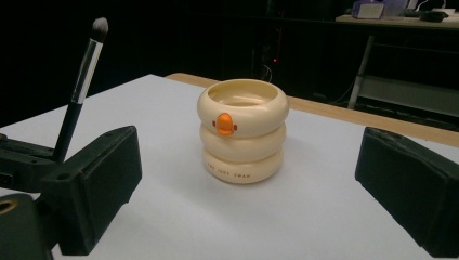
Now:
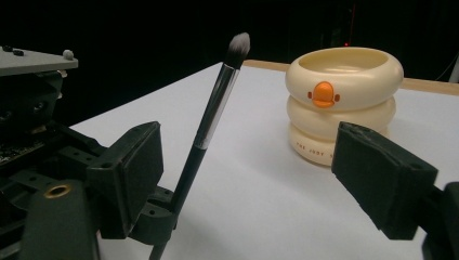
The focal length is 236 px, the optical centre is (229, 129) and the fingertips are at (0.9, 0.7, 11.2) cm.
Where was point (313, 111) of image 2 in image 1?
[219, 136]
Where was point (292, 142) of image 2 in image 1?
[205, 162]
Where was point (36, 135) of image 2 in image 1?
out of view
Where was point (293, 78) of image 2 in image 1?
[203, 107]
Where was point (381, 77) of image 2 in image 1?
[272, 109]
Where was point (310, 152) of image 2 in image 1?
[218, 171]
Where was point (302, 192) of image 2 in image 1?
[210, 209]
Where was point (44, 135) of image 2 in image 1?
out of view
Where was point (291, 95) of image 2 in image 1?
[202, 122]
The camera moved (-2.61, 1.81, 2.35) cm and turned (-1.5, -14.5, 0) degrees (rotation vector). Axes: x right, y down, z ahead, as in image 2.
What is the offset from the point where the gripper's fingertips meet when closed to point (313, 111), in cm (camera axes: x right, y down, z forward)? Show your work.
Match in image 1: (219, 136)
Lens distortion: small
Corrected for the turn = (219, 136) rotated by (1.5, 14.5, 0) degrees = (279, 130)
Shift in x = 279 - 313 = -34 px
Pixels from centre = 279 - 229 = 50 px
Depth = (focal length * move right - pixels from centre * move ahead) / shift = (236 * (-2.61) - 50 * 2.35) / (-34) = (-615.96 - 117.5) / (-34) = -733.46 / (-34) = 21.6 cm
Right of the camera = (x - centre x) * depth / focal length = (313 - 229) * 21.6 / 236 = 7.7 cm
Down from the camera = (y - centre y) * depth / focal length = (111 - 129) * 21.6 / 236 = -1.6 cm
Offset = (right, down, depth) - fingertips = (7.7, -1.6, 21.6) - (0.9, 0.7, 11.2) = (6.8, -2.3, 10.4) cm
Would the fingertips close on that exact spot? no
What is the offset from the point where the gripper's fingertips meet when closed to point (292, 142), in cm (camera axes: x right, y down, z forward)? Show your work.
Match in image 1: (205, 162)
Lens distortion: small
Corrected for the turn = (205, 162) rotated by (1.5, 14.5, 0) degrees = (265, 156)
Shift in x = 265 - 292 = -27 px
Pixels from centre = 265 - 229 = 36 px
Depth = (focal length * move right - pixels from centre * move ahead) / shift = (236 * (-2.61) - 36 * 2.35) / (-27) = (-615.96 - 84.6) / (-27) = -700.56 / (-27) = 25.9 cm
Right of the camera = (x - centre x) * depth / focal length = (292 - 229) * 25.9 / 236 = 6.9 cm
Down from the camera = (y - centre y) * depth / focal length = (142 - 129) * 25.9 / 236 = 1.4 cm
Offset = (right, down, depth) - fingertips = (6.9, 1.4, 25.9) - (0.9, 0.7, 11.2) = (6.0, 0.7, 14.7) cm
Would the fingertips close on that exact spot? no
